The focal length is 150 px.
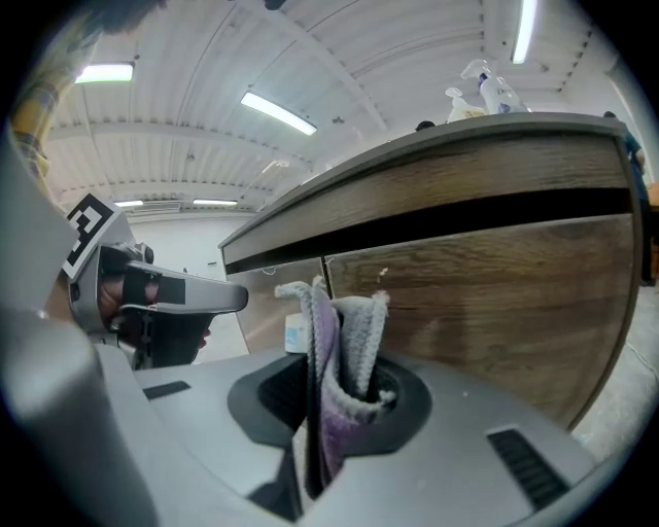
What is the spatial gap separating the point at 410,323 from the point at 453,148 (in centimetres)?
16.5

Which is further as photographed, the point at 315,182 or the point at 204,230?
the point at 204,230

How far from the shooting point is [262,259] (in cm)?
28.0

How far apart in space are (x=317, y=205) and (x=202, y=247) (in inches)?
206.95

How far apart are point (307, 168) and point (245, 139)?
151.4 cm

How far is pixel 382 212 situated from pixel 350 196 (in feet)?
0.128

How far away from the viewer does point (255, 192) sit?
390.0 centimetres

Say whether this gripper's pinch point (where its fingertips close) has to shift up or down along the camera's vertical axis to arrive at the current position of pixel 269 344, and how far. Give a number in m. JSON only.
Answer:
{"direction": "down", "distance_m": 0.135}

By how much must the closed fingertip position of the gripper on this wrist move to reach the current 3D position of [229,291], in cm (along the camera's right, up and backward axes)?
(-8.7, 2.8, -1.9)

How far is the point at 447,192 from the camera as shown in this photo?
4.04 inches

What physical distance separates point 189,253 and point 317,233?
5.224 metres

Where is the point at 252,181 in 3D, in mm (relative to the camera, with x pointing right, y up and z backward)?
(-1980, 2063, -3366)

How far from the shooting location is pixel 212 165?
235.2 cm

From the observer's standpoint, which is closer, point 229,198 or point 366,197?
point 366,197

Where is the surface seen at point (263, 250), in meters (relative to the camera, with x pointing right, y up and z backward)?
(-0.124, 0.024, -0.265)

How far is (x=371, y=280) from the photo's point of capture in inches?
6.35

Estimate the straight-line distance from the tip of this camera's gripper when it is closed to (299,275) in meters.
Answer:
0.132

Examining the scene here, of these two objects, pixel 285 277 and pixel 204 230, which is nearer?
pixel 285 277

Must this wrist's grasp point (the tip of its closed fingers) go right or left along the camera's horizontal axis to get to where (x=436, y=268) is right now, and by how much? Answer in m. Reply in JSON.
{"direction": "right", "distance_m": 0.098}

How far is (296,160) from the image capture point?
2964mm

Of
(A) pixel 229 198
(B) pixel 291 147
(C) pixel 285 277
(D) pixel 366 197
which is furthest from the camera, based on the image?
(A) pixel 229 198

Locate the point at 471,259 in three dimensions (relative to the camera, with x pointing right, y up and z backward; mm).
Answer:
(114, 4, -103)

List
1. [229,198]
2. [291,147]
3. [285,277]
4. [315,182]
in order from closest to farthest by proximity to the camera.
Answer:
[315,182], [285,277], [291,147], [229,198]

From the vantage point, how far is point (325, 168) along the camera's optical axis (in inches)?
122.26

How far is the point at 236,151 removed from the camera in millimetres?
2254

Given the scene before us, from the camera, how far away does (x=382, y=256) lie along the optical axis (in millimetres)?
150

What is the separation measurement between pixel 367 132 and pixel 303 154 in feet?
4.600
